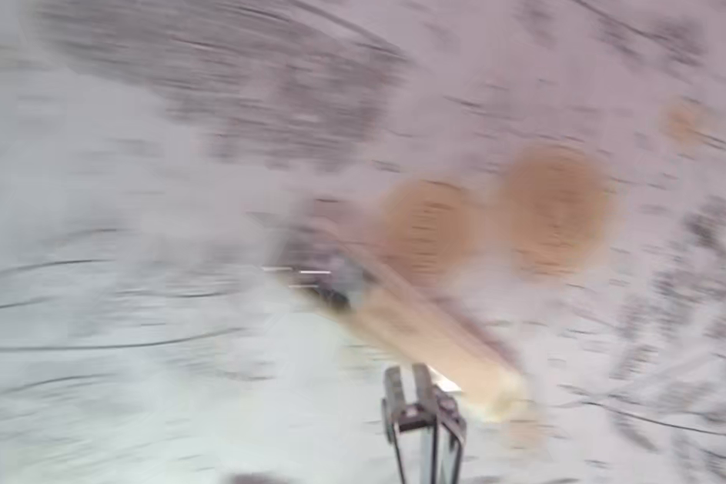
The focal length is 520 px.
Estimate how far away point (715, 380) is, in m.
0.198
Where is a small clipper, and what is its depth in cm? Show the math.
Pixel: (326, 266)
Endpoints: (292, 228), (520, 407)
Apparent span = √((520 − 292)² + (407 − 228)²) = 290 px
True span ≈ 9.1 cm
Depth = focal length × true span / apparent span = 520 × 9.1 / 290 = 16.3 cm
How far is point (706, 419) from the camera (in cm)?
20.0
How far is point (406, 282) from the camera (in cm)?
16.2
